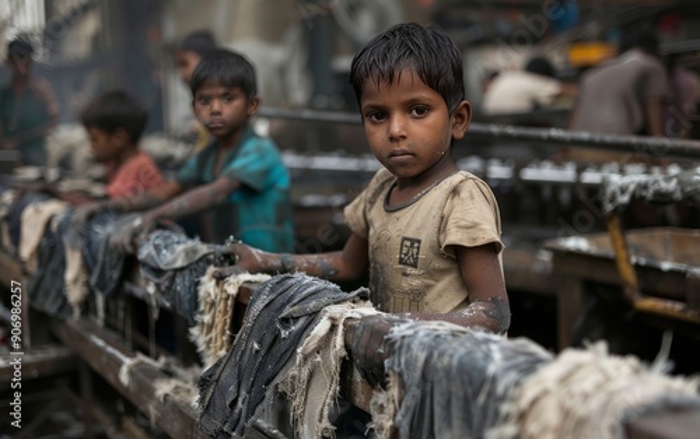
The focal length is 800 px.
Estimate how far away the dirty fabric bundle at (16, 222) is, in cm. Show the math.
Opposite edges: (45, 195), (13, 245)
Physical span ≈ 34.9 cm
Apparent span = sqrt((45 - 13)^2 + (245 - 195)^2) = 59 px
Depth = focal length * physical span / apparent span = 800 * 34.9 / 59 = 473.2 cm
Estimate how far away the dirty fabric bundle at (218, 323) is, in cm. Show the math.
Opposite edges: (261, 273), (203, 369)
Physical span ≈ 33.8 cm
Apparent span = sqrt((261 - 203)^2 + (369 - 273)^2) = 112 px
Depth = focal length * physical span / apparent span = 800 * 33.8 / 112 = 241.4 cm
